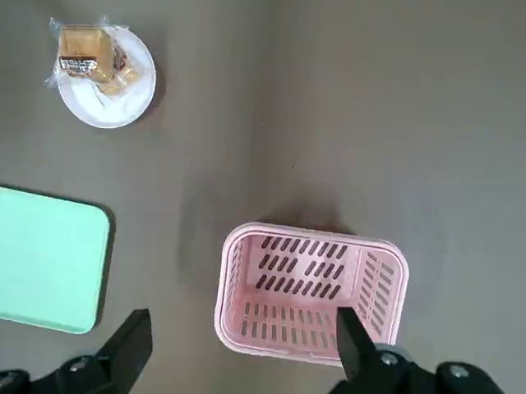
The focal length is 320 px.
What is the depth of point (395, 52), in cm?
57.1
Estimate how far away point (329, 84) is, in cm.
58.1
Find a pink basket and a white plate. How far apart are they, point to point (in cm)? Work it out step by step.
Pink basket: at (288, 277), depth: about 62.3 cm
White plate: at (88, 104), depth: about 59.5 cm
Difference across the image: about 50.3 cm
Depth difference = 62.3 - 59.5 = 2.8 cm
Straight-line distance = sqrt(difference across the image^2 + depth difference^2) = sqrt(50.3^2 + 2.8^2) = 50.4 cm
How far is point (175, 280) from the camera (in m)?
0.63
